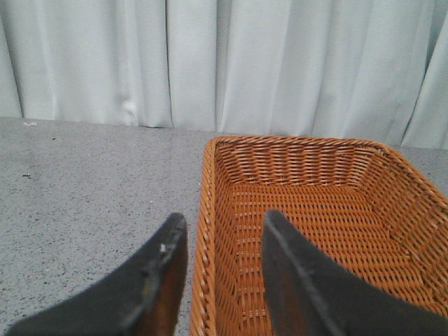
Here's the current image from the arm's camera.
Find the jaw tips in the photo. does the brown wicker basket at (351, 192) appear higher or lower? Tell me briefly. In the photo, the brown wicker basket at (351, 192) appears higher than the jaw tips.
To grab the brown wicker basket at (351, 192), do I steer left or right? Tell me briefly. Should be right.
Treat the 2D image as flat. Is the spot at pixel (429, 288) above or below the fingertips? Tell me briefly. The spot at pixel (429, 288) appears below the fingertips in the 2D image.
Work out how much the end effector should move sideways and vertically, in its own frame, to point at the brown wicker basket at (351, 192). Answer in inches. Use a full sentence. Move the gripper 6.6 inches to the right and 5.2 inches down.
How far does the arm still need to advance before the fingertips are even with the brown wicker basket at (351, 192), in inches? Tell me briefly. About 11.9 inches along the axis.
